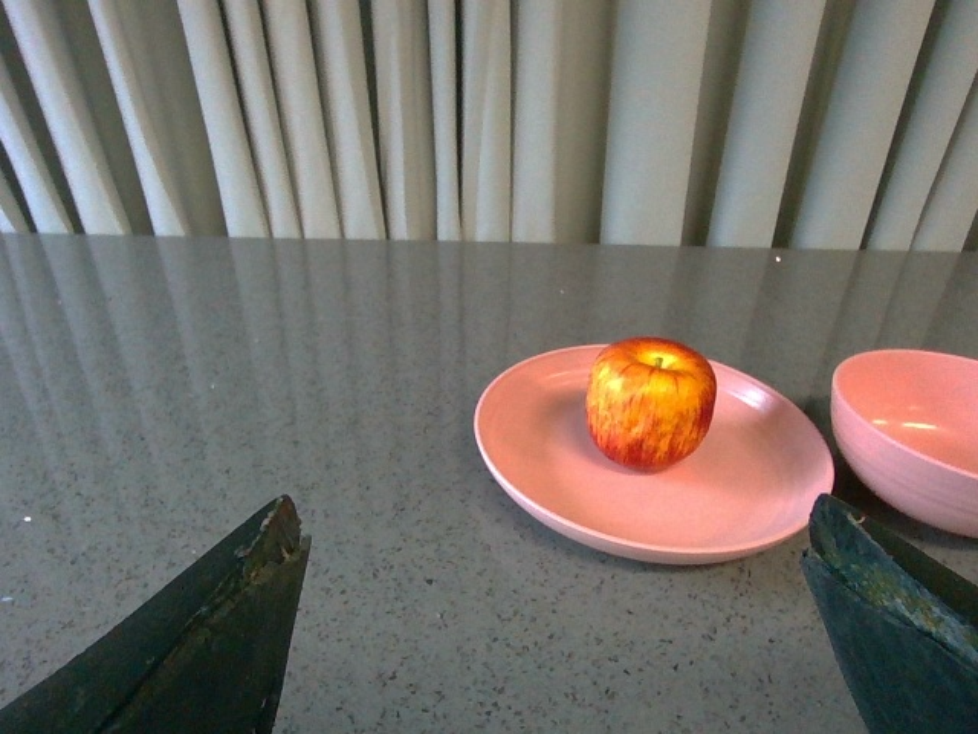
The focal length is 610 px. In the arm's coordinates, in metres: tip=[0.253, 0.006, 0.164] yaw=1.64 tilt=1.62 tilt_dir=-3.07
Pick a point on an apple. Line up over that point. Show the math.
Apple: pixel (650, 401)
Where the gripper would land: below the image
Gap right in the image ~ 0.076 m
Gap up in the image ~ 0.186 m
Image right, in the arm's axes = (cos(yaw), sin(yaw)) = (cos(1.64), sin(1.64)) = (-0.069, 0.998)
Image up, in the arm's axes = (-sin(yaw), cos(yaw)) = (-0.998, -0.069)
Move = gap right * image right + gap up * image up = 0.076 * (-0.069, 0.998) + 0.186 * (-0.998, -0.069) = (-0.191, 0.063) m
Target = tip + move = (0.253, 0.006) + (-0.191, 0.063) = (0.062, 0.069) m
Length of the move = sqrt((-0.191)**2 + 0.063**2) = 0.201 m
Lined up before moving (within 0.02 m)? 0.201 >= 0.02, so no
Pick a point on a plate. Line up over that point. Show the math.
Plate: pixel (741, 493)
Where the gripper would land: below the image
Gap right in the image ~ 0.133 m
Gap up in the image ~ 0.180 m
Image right, in the arm's axes = (cos(yaw), sin(yaw)) = (cos(1.64), sin(1.64)) = (-0.069, 0.998)
Image up, in the arm's axes = (-sin(yaw), cos(yaw)) = (-0.998, -0.069)
Move = gap right * image right + gap up * image up = 0.133 * (-0.069, 0.998) + 0.180 * (-0.998, -0.069) = (-0.189, 0.120) m
Target = tip + move = (0.253, 0.006) + (-0.189, 0.120) = (0.064, 0.126) m
Length of the move = sqrt((-0.189)**2 + 0.120**2) = 0.224 m
Lined up before moving (within 0.02 m)? 0.224 >= 0.02, so no
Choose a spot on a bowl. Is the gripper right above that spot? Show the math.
Bowl: pixel (905, 404)
Where the gripper would land: below the image
Gap right in the image ~ 0.250 m
Gap up in the image ~ 0.238 m
Image right, in the arm's axes = (cos(yaw), sin(yaw)) = (cos(1.64), sin(1.64)) = (-0.069, 0.998)
Image up, in the arm's axes = (-sin(yaw), cos(yaw)) = (-0.998, -0.069)
Move = gap right * image right + gap up * image up = 0.250 * (-0.069, 0.998) + 0.238 * (-0.998, -0.069) = (-0.255, 0.233) m
Target = tip + move = (0.253, 0.006) + (-0.255, 0.233) = (-0.002, 0.239) m
Length of the move = sqrt((-0.255)**2 + 0.233**2) = 0.345 m
Lined up (within 0.02 m)? 0.345 >= 0.02, so no
